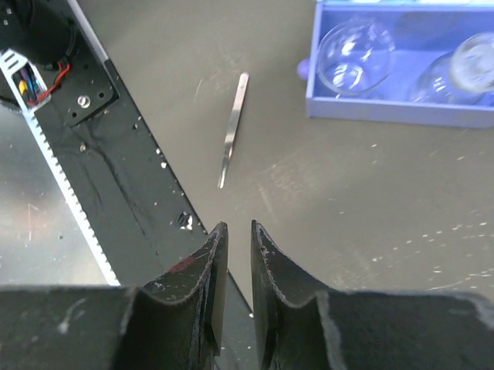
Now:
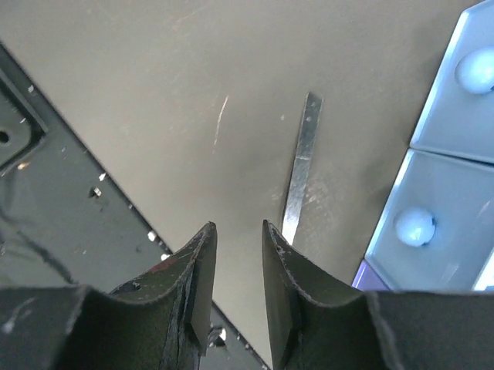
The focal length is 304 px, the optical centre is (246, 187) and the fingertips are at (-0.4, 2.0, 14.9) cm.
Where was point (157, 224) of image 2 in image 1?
[161, 144]
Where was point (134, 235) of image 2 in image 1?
[150, 151]
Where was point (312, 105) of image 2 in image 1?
[241, 84]
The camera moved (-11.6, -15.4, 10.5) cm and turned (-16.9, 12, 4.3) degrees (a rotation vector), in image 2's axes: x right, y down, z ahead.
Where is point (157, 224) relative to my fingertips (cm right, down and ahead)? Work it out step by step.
In image 1: (161, 144)
Lens distortion: small
With the camera's turn undone = (161, 144) rotated by (16.9, -12, -4.3) degrees = (67, 47)
Shift in y = 47 - 224 = -177 px
Pixels from centre = 47 - 187 = -140 px
Depth = (focal length × move down - pixels from centre × move ahead) / shift = (304 × (-15.4) - (-140) × 10.5) / (-177) = (-4681.6 - (-1470)) / (-177) = -3211.6 / (-177) = 18.1 cm
Right of the camera = (x - centre x) × depth / focal length = (157 - 246) × 18.1 / 304 = -5.3 cm
Down from the camera = (y - centre y) × depth / focal length = (224 - 187) × 18.1 / 304 = 2.2 cm
Offset = (right, down, depth) - fingertips = (-5.3, 2.2, 18.1) - (-0.4, 2.0, 14.9) = (-4.9, 0.2, 3.2) cm
If I closed now, would that point be between the fingertips? no
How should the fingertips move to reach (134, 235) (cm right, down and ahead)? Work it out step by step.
In image 1: (150, 151)
Lens distortion: small
With the camera's turn undone = (150, 151) rotated by (16.9, -12, -4.3) degrees = (54, 56)
Shift in y = 56 - 235 = -179 px
Pixels from centre = 56 - 187 = -131 px
Depth = (focal length × move down - pixels from centre × move ahead) / shift = (304 × (-15.4) - (-131) × 10.5) / (-179) = (-4681.6 - (-1375.5)) / (-179) = -3306.1 / (-179) = 18.5 cm
Right of the camera = (x - centre x) × depth / focal length = (134 - 246) × 18.5 / 304 = -6.8 cm
Down from the camera = (y - centre y) × depth / focal length = (235 - 187) × 18.5 / 304 = 2.9 cm
Offset = (right, down, depth) - fingertips = (-6.8, 2.9, 18.5) - (-0.4, 2.0, 14.9) = (-6.4, 0.9, 3.6) cm
If I closed now, would that point be between the fingertips? no
